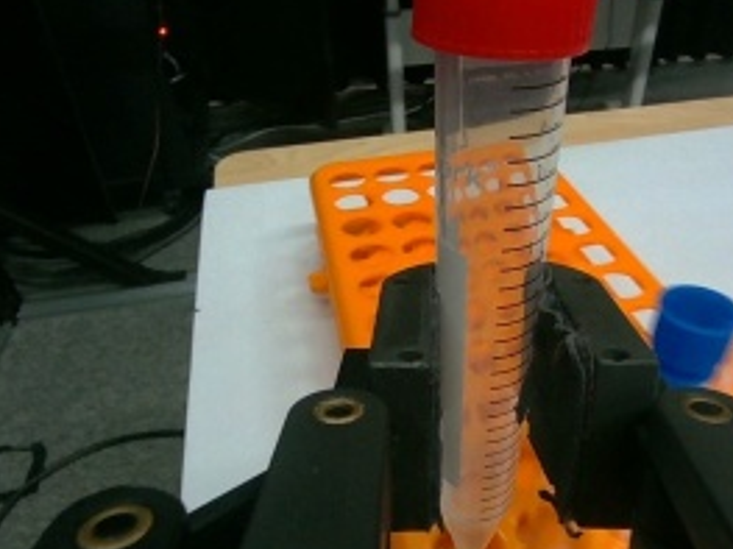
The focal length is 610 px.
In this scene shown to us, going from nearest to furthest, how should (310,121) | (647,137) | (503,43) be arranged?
(503,43) < (647,137) < (310,121)

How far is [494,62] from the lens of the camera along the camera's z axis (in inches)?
2.63

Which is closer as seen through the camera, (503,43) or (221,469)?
(503,43)

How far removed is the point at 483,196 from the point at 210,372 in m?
0.225

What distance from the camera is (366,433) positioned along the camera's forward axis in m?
0.066

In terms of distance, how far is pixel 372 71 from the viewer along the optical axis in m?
2.102

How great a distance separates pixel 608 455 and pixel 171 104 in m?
1.499

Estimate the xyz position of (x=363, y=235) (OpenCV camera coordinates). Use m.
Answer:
(-0.001, -0.018, 0.280)

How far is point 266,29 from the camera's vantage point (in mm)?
1699

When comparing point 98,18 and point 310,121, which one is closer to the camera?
point 98,18

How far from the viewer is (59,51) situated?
1.263 m

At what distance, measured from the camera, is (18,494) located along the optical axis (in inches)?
38.66

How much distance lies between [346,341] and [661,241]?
213mm

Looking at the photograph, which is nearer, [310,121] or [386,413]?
[386,413]

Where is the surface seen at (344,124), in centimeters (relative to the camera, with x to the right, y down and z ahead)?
(-6.6, -48.3, 198.5)

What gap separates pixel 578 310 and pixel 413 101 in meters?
2.087

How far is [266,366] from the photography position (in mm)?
277

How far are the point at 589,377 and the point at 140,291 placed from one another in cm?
142.1

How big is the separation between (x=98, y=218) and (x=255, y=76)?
2.172 ft

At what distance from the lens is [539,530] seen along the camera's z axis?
147 mm

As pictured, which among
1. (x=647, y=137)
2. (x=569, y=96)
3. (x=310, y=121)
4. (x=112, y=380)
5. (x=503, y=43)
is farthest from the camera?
(x=569, y=96)

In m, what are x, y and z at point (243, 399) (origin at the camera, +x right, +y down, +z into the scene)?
(-0.051, 0.053, 0.262)

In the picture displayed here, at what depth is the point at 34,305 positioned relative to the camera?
138.0 cm
